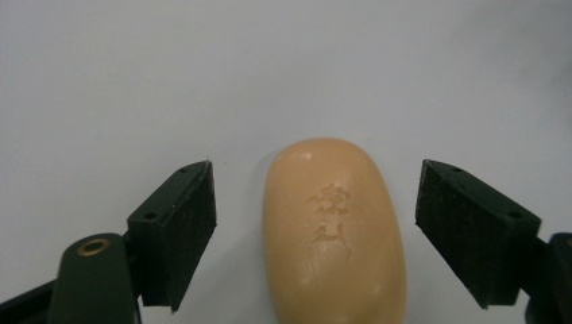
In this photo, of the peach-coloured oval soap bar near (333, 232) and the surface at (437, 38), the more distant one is the surface at (437, 38).
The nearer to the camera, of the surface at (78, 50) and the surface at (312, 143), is the surface at (312, 143).
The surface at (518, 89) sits 18.2cm from the camera.
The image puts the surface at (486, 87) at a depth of 18.4cm.
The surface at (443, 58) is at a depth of 19.7cm.
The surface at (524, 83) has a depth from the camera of 18.5cm.
